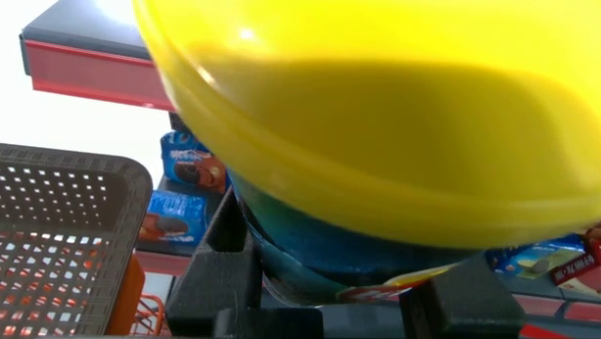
Prompt: Distance from the spot at (12, 205) to the spot at (40, 62)?
(1) 11.7 centimeters
(2) 6.8 centimeters
Response: (1)

Prompt: Range to the spot at (588, 323)?
(1) 34.3 centimeters
(2) 16.1 centimeters
(3) 73.1 centimeters
Response: (3)

Prompt: Distance of the spot at (562, 249) from the lens?
(1) 37.8 centimeters
(2) 102.8 centimeters
(3) 62.4 centimeters
Response: (3)

Prompt: Work out how far the spot at (12, 205) is from the camera's viewpoint.
(1) 12.0 centimeters
(2) 17.6 centimeters
(3) 37.4 centimeters
(4) 25.6 centimeters
Response: (4)

Prompt: Quick sanity check: the spot at (123, 46) more than 50 centimeters out from the camera?
(1) No
(2) Yes
Response: (1)

Prompt: Determine whether the spot at (128, 73) is positioned at a distance of less than 60 centimeters from the camera.
(1) No
(2) Yes
Response: (2)

Prompt: depth from camera for the spot at (40, 62)
(1) 38.5 centimeters
(2) 24.8 centimeters
Response: (2)

